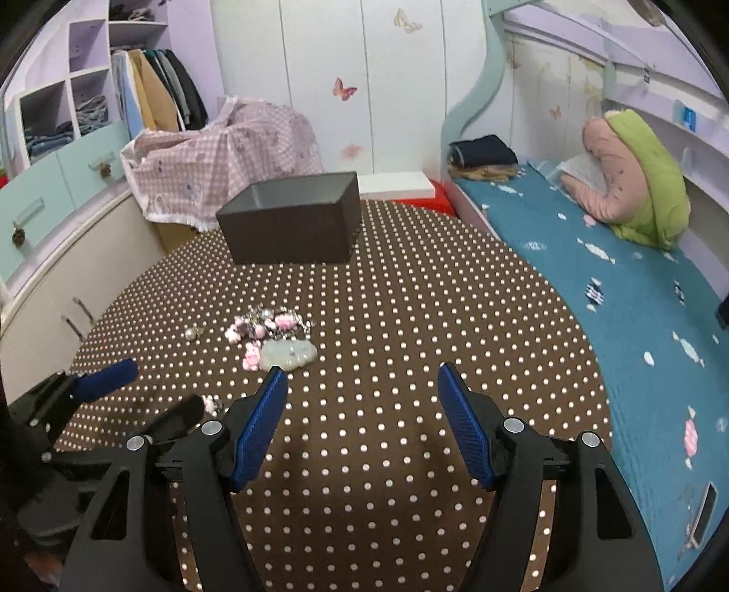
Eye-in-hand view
Query: From where this photo was taken, how far away is the point at 497,150?
Result: 109.2 cm
Query: How far away does the point at 206,109 sit from the point where this was shot?
Result: 105.0 cm
Query: Guess how far the point at 423,123 is from the lens.
Result: 124.6 cm
Query: Give me the depth of the point at 472,228.
Result: 31.5 cm
Query: Next: the point at 409,155 or the point at 455,336, which is closer to the camera?
Result: the point at 455,336
Query: Tell me if the point at 316,103 is beyond 49 cm from the camera. (yes/no)
Result: yes
Query: Distance, the point at 206,109 to the point at 497,150?
Result: 149.0 cm
Query: how far away is the point at 472,228 from the point at 409,155
Result: 129.5 cm
